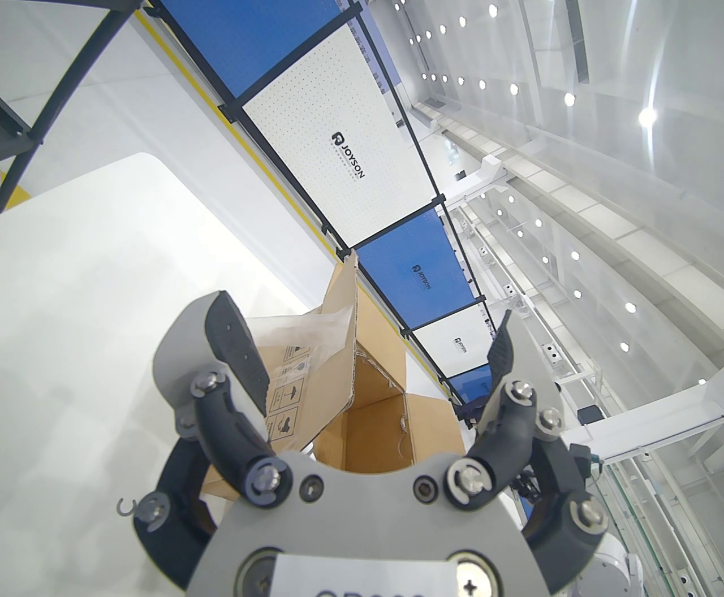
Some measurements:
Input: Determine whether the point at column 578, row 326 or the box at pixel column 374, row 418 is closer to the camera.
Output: The box at pixel column 374, row 418.
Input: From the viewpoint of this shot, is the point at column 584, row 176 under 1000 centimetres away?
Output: Yes.
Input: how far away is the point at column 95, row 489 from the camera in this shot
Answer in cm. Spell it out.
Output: Twenty-three centimetres.
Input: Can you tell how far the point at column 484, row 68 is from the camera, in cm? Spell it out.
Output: Five hundred eighty centimetres.
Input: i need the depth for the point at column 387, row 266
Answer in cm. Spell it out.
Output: Two hundred ninety-six centimetres.
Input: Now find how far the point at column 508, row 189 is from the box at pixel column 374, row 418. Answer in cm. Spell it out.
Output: Seven hundred forty-nine centimetres.
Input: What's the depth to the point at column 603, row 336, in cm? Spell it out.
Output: Five hundred seventy-four centimetres.
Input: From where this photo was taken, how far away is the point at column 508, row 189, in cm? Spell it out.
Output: Six hundred fifty-five centimetres.
